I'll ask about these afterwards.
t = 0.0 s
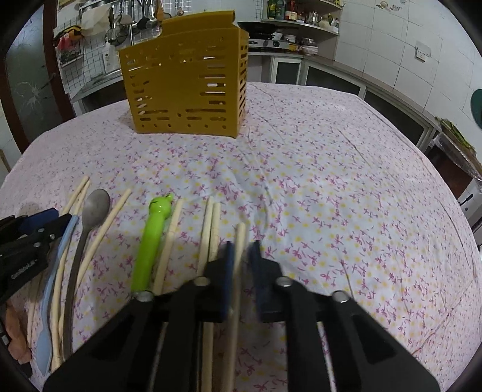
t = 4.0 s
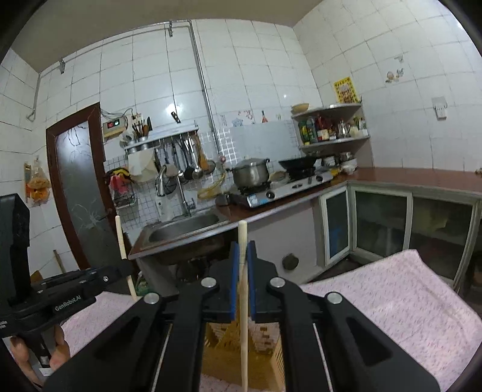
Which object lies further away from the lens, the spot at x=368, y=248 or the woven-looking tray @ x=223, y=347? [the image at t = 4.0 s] the spot at x=368, y=248
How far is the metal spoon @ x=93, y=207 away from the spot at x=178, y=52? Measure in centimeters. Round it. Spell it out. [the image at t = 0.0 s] eighteen centimetres
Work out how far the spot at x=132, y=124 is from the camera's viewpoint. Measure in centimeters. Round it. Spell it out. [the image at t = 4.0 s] one hundred seventeen centimetres
